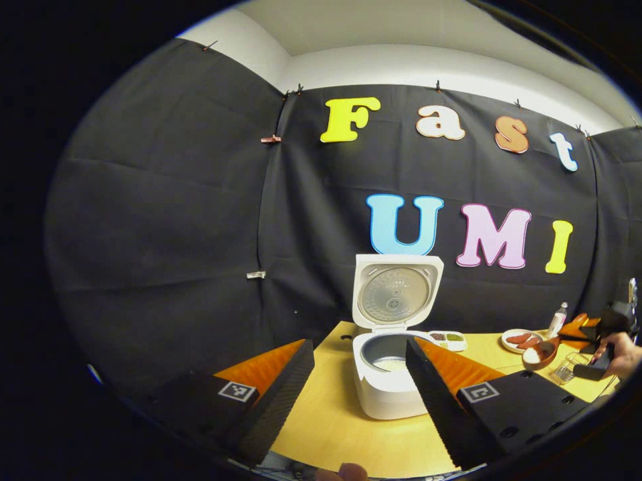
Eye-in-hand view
<question>How much more remote from the camera is point (474, 140) than the white rice cooker at (388, 391)? Measure in millimetres.</question>
<answer>Seen from the camera, point (474, 140) lies further off than the white rice cooker at (388, 391) by about 415 millimeters.</answer>
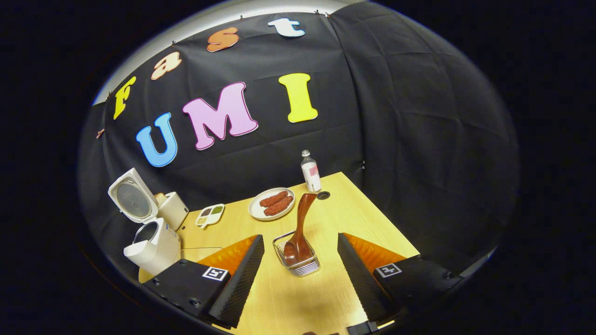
<question>How much more remote from the camera is point (374, 165) than the brown wooden spoon at (301, 216)? Measure in millimetres.</question>
<answer>Seen from the camera, point (374, 165) lies further off than the brown wooden spoon at (301, 216) by about 506 millimeters.</answer>
